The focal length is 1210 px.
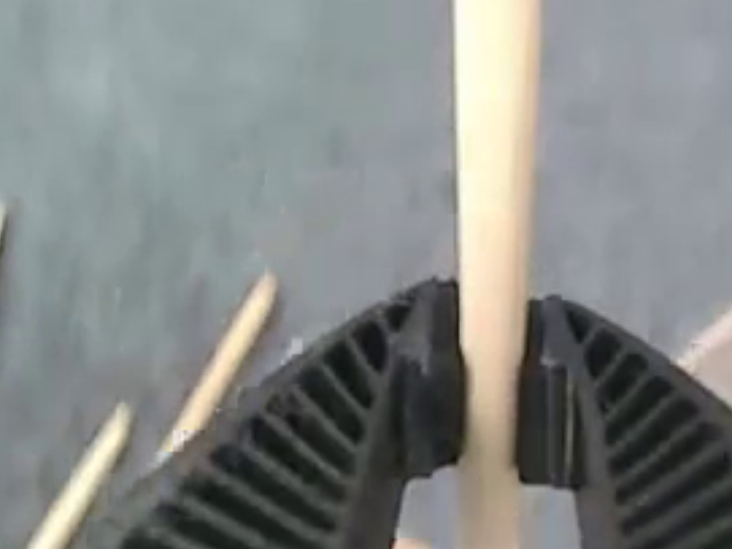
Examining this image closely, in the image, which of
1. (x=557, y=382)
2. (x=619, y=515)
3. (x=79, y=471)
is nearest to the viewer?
(x=619, y=515)

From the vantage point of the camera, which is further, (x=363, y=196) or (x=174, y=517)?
(x=363, y=196)

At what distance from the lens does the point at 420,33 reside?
34.9 cm

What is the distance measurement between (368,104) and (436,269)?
51 mm

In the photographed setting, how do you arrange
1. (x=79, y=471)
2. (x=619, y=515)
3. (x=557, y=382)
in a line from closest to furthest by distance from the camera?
(x=619, y=515) → (x=557, y=382) → (x=79, y=471)

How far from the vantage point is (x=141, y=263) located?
1.096 feet

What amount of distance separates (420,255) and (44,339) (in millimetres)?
95

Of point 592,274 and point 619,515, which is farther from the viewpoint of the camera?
point 592,274

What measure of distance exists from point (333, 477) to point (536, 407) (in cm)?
2.6

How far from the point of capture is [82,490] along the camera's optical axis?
1.043 feet

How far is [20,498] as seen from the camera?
321mm

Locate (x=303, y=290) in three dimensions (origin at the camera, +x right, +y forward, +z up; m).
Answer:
(-0.016, 0.332, -0.004)

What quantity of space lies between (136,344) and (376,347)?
212mm

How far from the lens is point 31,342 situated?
33.0 centimetres

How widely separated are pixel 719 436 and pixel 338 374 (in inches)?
1.47

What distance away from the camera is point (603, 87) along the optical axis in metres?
0.34

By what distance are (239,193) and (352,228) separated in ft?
0.10

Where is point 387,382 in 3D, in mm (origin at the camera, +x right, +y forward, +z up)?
(2, 117, -10)

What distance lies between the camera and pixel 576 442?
0.373 feet

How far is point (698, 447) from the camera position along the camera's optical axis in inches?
4.15

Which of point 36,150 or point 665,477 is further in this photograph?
point 36,150

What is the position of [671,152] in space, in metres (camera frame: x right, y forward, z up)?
(0.087, 0.340, 0.034)

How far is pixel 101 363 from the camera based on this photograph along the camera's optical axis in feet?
1.08
